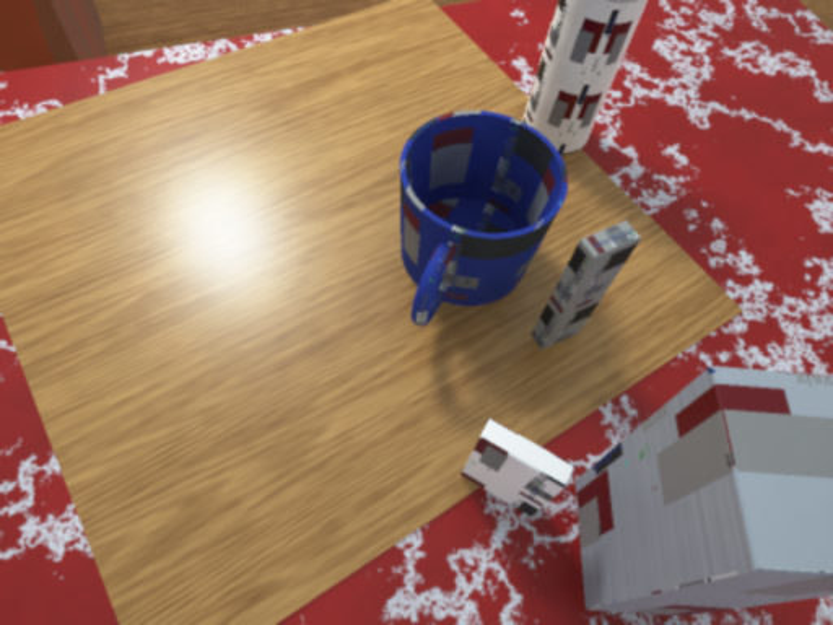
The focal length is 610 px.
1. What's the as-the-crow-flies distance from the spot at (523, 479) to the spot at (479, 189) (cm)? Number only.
21.1
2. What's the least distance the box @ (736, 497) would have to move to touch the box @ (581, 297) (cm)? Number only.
8.2
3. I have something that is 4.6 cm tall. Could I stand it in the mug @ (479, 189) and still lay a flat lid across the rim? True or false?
true
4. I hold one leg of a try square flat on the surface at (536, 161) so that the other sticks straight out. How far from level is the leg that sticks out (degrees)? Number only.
4
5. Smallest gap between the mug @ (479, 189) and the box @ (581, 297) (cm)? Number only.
2.7
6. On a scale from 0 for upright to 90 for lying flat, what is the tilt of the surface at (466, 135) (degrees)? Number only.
4
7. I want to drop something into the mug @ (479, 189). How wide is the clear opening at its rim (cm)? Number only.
9.1
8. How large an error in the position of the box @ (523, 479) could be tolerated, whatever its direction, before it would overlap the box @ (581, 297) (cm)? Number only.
8.6
